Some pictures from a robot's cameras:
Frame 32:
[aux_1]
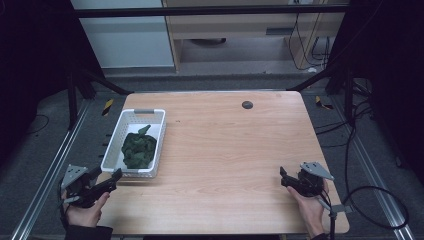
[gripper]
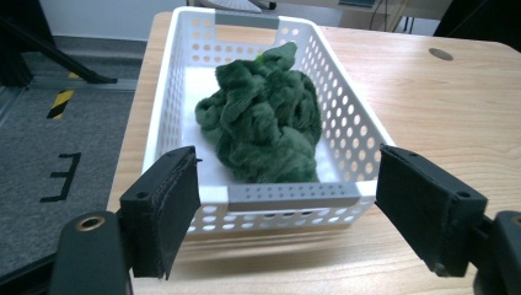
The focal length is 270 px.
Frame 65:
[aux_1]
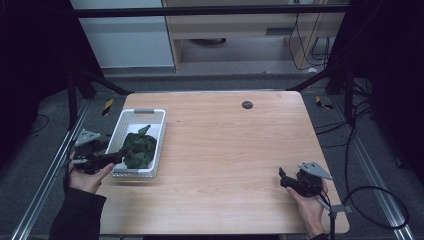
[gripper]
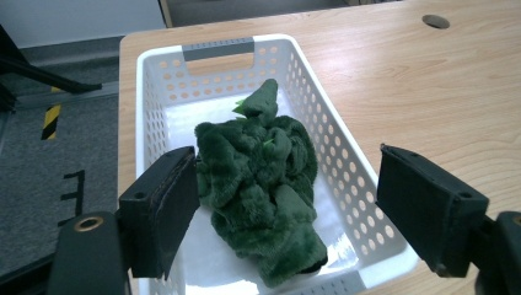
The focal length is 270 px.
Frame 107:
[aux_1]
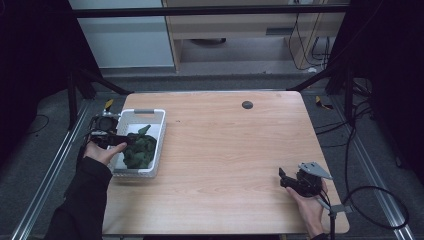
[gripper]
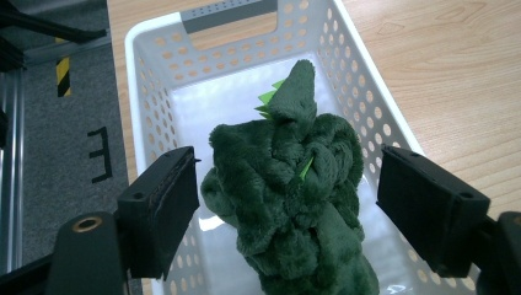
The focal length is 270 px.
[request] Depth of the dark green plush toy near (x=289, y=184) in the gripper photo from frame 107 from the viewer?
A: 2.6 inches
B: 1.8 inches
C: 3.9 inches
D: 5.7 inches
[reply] D
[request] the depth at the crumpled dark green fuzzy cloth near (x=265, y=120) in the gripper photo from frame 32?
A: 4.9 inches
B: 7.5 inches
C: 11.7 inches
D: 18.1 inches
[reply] B
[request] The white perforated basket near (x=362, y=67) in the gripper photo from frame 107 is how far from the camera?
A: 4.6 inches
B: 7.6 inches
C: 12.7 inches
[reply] B
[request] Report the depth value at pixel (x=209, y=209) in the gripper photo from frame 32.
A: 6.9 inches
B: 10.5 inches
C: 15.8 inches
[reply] A
